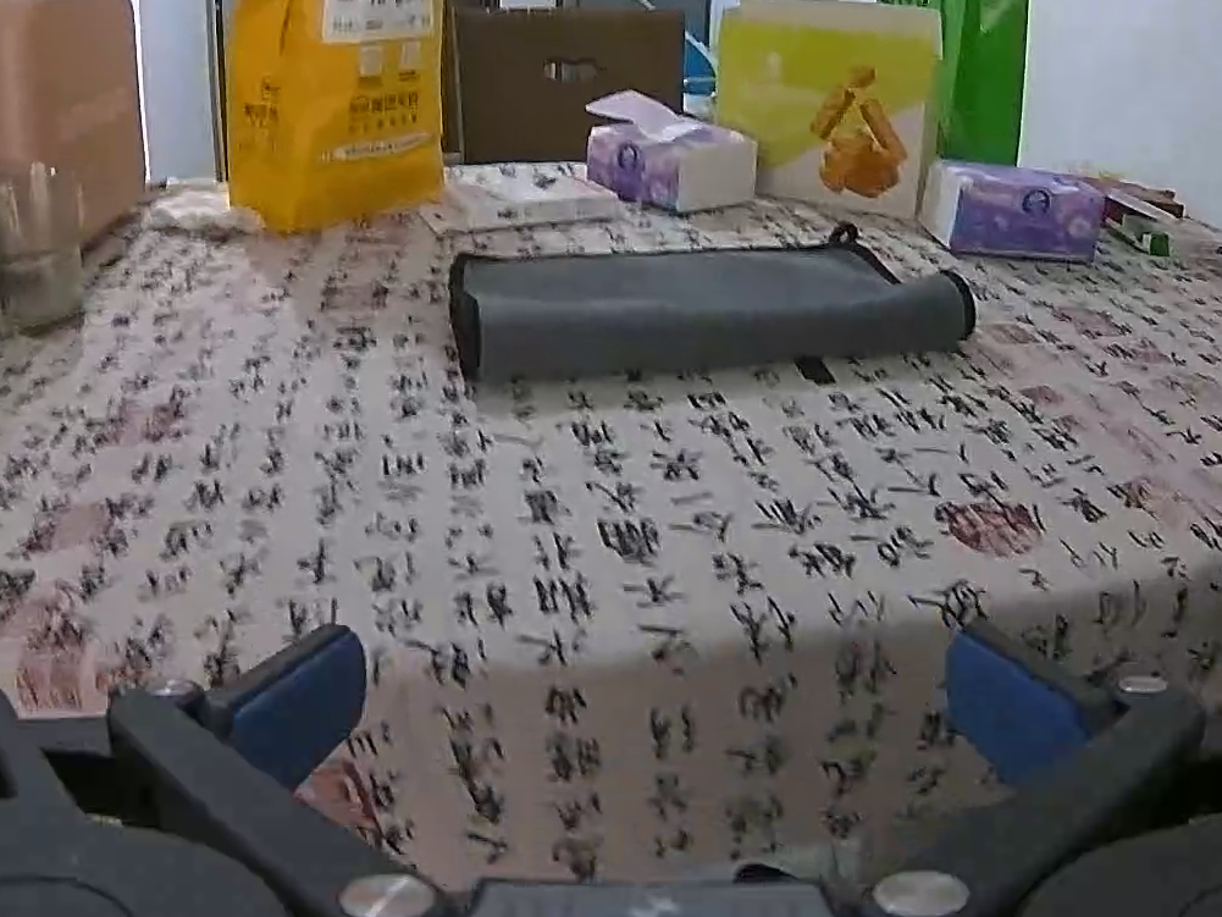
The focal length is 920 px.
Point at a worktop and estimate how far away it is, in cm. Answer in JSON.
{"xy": [663, 521], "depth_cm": 34.5}
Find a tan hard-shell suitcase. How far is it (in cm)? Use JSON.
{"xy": [48, 95], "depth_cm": 54.4}
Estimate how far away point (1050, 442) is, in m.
0.41
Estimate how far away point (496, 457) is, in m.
0.39
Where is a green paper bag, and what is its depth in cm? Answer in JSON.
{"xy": [969, 45], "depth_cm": 79.7}
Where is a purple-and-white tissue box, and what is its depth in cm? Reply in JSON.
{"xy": [669, 161], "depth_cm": 76.0}
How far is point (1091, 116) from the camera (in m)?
1.18
